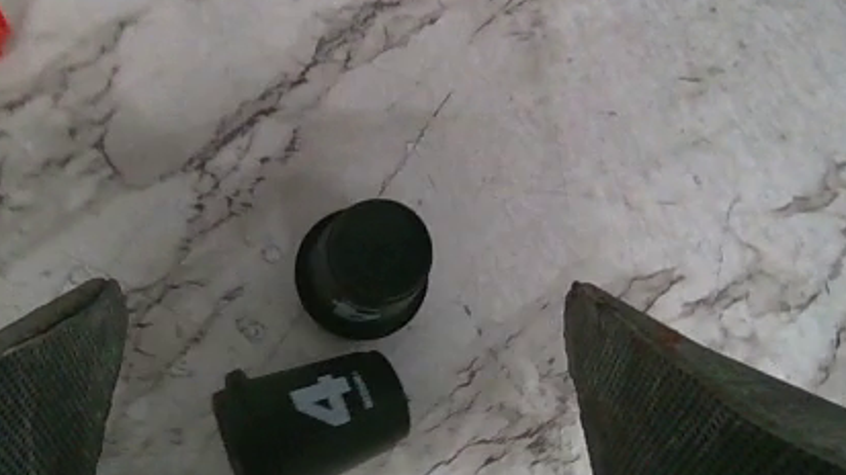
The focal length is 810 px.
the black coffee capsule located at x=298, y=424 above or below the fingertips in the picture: below
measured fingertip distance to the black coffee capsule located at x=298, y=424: 5.0 cm
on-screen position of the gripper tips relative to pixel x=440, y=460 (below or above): above
